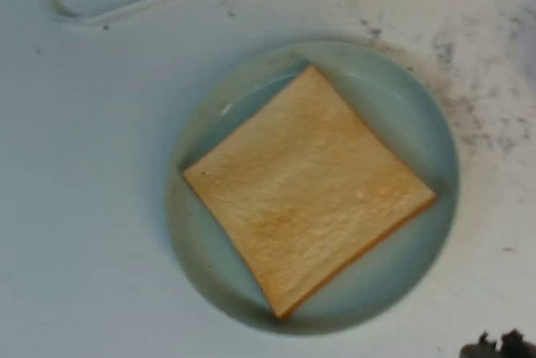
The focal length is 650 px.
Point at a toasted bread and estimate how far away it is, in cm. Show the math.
Position in the image: (302, 182)
Opposite edges: (232, 243), (373, 132)
Apparent size = √((373 − 232)² + (243 − 132)²) = 179 px
Physical size ≈ 10.2 cm
Depth = focal length × physical size ÷ apparent size = 650 × 10.2 ÷ 179 = 37.0 cm
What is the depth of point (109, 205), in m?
0.462
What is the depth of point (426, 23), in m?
0.413
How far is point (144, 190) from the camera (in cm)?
45.5
